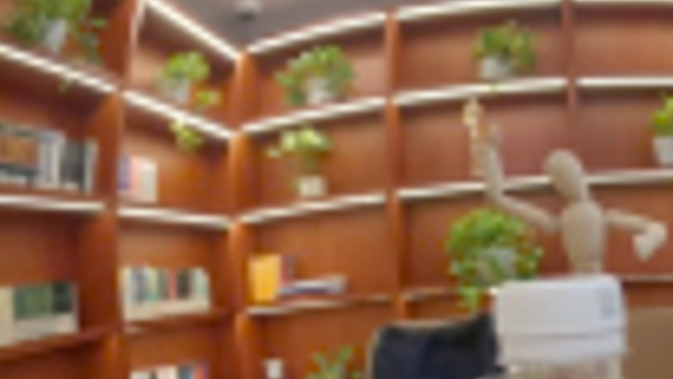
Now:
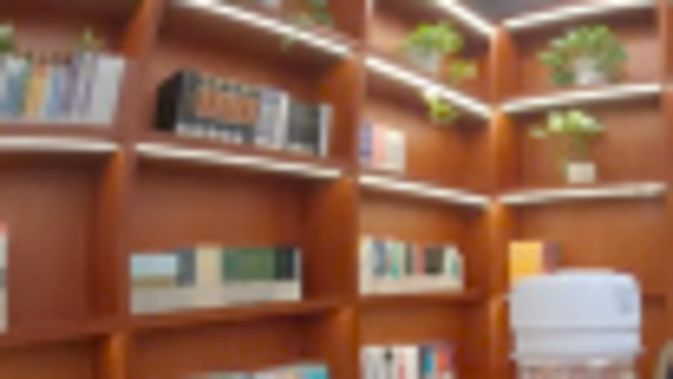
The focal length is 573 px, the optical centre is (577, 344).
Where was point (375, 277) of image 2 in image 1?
[136, 304]
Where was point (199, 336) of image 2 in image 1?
[0, 374]
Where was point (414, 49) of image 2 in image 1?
[168, 80]
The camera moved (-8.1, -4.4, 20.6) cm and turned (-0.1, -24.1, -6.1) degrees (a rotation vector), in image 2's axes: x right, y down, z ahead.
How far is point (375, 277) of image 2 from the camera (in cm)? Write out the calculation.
Match in image 1: (136, 304)
Lens distortion: too large to triangulate
Depth by eye: about 196.9 cm
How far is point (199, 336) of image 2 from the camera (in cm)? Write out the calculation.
Match in image 1: (0, 374)
Lens distortion: too large to triangulate
Depth by eye: about 140.0 cm
